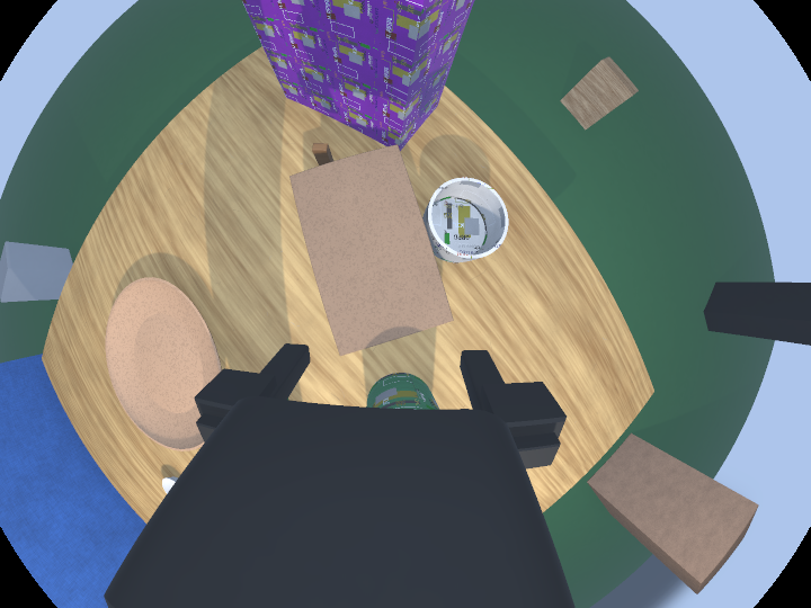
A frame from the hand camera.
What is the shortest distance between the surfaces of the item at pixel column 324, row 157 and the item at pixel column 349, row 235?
0.019 m
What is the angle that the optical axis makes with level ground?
85 deg
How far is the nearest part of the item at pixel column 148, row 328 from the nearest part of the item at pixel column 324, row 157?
0.209 m
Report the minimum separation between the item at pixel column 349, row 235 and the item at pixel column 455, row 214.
0.004 m
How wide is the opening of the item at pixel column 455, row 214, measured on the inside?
0.072 m
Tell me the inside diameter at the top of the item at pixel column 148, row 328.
0.224 m
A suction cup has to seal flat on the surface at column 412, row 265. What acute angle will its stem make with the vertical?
0 deg
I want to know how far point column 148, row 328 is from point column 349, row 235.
0.316 m
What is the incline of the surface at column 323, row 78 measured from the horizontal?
90 deg
